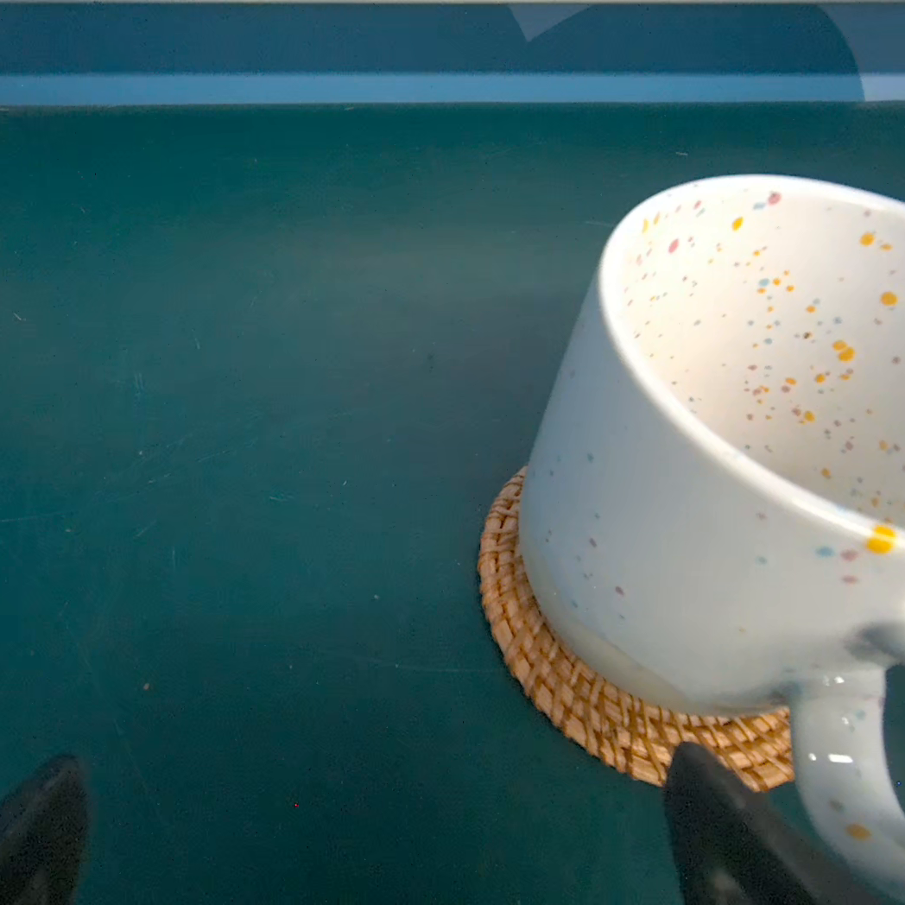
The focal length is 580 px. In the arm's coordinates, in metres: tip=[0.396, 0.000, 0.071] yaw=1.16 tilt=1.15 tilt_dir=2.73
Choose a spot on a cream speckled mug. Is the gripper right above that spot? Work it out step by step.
Cream speckled mug: at (857, 439)
Spot straight below the gripper: (365, 824)
Error right in the picture ~ 0.119 m
Error up in the picture ~ 0.066 m
Picture right, in the arm's axes = (cos(yaw), sin(yaw)) = (cos(1.16), sin(1.16)) = (0.399, 0.917)
Picture up, in the arm's axes = (-sin(yaw), cos(yaw)) = (-0.917, 0.399)
Move = error right * picture right + error up * picture up = 0.119 * (0.399, 0.917) + 0.066 * (-0.917, 0.399) = (-0.013, 0.135) m
Goal = tip + move = (0.396, 0.000) + (-0.013, 0.135) = (0.383, 0.135) m
Distance to move = sqrt((-0.013)**2 + 0.135**2) = 0.136 m
Lined up (within 0.02 m)? 0.136 >= 0.02, so no
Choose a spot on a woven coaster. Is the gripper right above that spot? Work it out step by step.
Woven coaster: at (626, 730)
Spot straight below the gripper: (365, 824)
Error right in the picture ~ 0.066 m
Error up in the picture ~ 0.018 m
Picture right, in the arm's axes = (cos(yaw), sin(yaw)) = (cos(1.16), sin(1.16)) = (0.399, 0.917)
Picture up, in the arm's axes = (-sin(yaw), cos(yaw)) = (-0.917, 0.399)
Move = error right * picture right + error up * picture up = 0.066 * (0.399, 0.917) + 0.018 * (-0.917, 0.399) = (0.010, 0.068) m
Goal = tip + move = (0.396, 0.000) + (0.010, 0.068) = (0.406, 0.068) m
Distance to move = sqrt(0.010**2 + 0.068**2) = 0.069 m
Lined up (within 0.02 m)? 0.069 >= 0.02, so no
